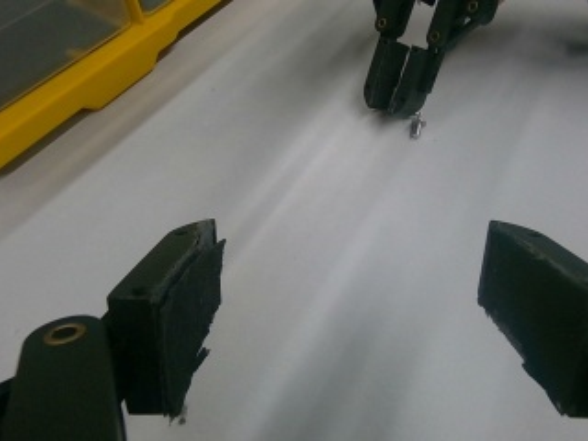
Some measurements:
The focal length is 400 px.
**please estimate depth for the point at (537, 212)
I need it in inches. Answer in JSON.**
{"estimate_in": 8.5}

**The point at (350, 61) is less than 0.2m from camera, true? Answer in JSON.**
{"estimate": false}

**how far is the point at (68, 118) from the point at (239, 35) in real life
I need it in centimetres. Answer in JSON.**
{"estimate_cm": 13.4}

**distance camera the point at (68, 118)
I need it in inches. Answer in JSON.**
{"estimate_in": 10.2}

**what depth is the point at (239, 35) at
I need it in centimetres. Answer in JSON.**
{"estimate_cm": 30.4}

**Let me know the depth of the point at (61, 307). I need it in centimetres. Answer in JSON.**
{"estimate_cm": 19.3}

